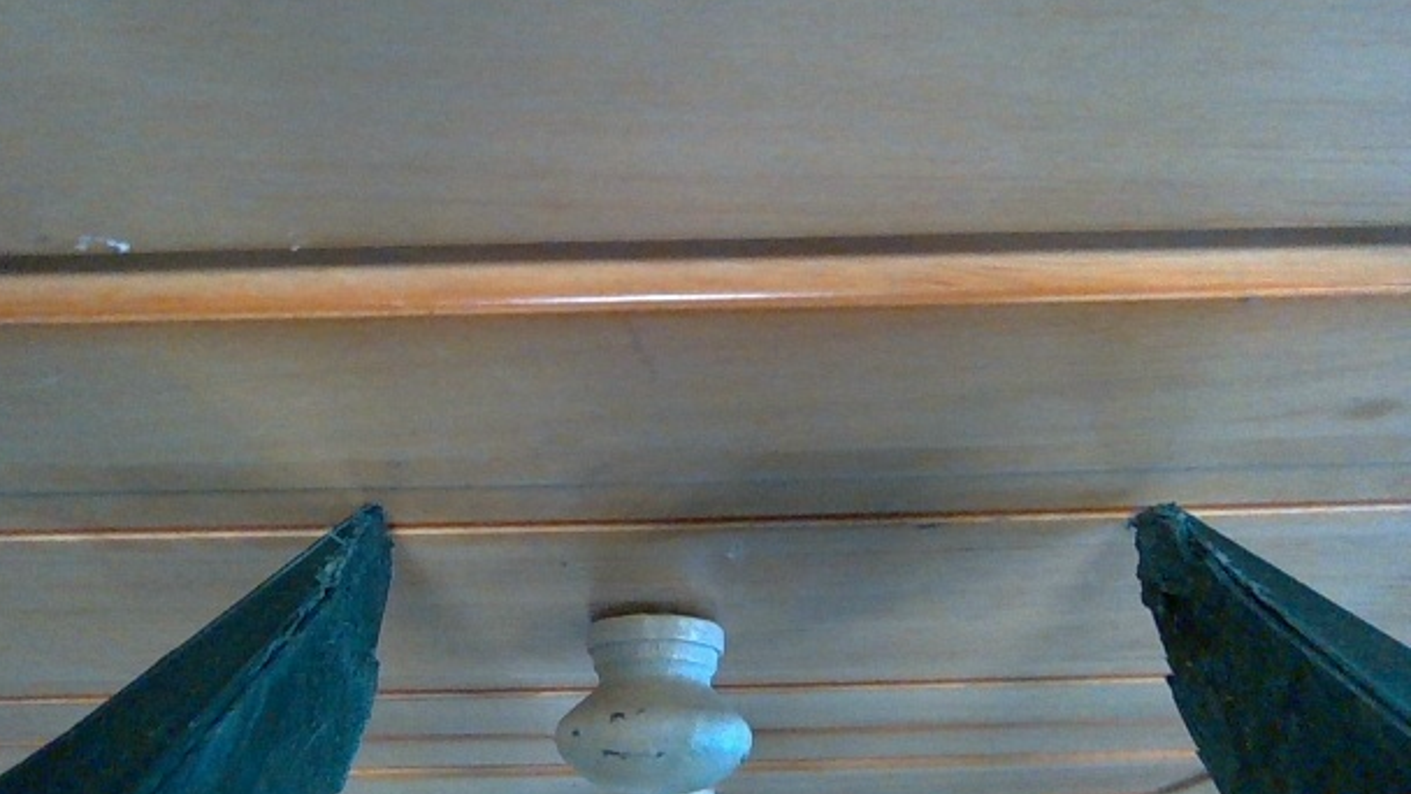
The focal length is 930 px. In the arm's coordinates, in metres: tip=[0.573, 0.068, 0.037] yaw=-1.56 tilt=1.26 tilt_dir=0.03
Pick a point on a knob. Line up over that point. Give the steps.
Knob: at (653, 725)
Going straight down, the gripper lands at: (743, 522)
Error right in the image ≈ -0.011 m
Error up in the image ≈ -0.013 m
Image right, in the arm's axes = (cos(yaw), sin(yaw)) = (cos(-1.56), sin(-1.56)) = (0.011, -1.000)
Image up, in the arm's axes = (-sin(yaw), cos(yaw)) = (1.000, 0.011)
Move = error right × image right + error up × image up = -0.011 × (0.011, -1.000) + (-0.013) × (1.000, 0.011) = (-0.013, 0.011) m
New position = tip + move = (0.573, 0.068) + (-0.013, 0.011) = (0.560, 0.079) m
Distance to move = √((-0.013)² + 0.011²) = 0.017 m
Lined up before moving (within 0.02 m)? 0.017 < 0.02, so yes
